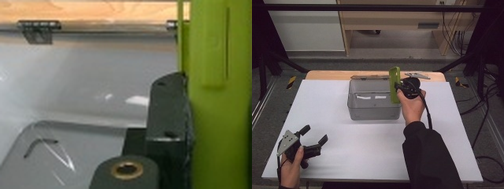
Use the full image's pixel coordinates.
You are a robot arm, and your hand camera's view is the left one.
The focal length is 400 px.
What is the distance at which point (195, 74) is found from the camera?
8.9 cm

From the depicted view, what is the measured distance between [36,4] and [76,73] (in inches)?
10.01

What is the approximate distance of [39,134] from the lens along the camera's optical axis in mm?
338

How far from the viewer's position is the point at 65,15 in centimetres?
47.1

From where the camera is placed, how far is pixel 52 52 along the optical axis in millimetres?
274

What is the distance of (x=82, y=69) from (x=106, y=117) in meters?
0.057

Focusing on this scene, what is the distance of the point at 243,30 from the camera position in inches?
3.38

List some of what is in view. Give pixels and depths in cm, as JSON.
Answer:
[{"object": "lime-green phone case", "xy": [215, 45], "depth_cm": 8.7}]

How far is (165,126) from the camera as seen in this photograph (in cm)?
8.1

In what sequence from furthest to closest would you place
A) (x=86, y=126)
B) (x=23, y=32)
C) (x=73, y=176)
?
(x=86, y=126) > (x=73, y=176) > (x=23, y=32)

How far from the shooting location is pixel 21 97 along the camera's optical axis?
334mm

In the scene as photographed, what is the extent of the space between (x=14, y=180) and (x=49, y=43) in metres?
0.113

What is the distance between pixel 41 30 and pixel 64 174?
0.108 m

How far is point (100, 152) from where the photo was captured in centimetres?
30.5

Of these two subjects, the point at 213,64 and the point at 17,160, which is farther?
the point at 17,160

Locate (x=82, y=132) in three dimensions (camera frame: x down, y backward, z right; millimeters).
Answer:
(29, -324, -33)

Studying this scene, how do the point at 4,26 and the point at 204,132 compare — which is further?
the point at 4,26

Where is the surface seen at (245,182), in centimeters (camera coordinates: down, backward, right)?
(2.0, -9.0, 2.7)
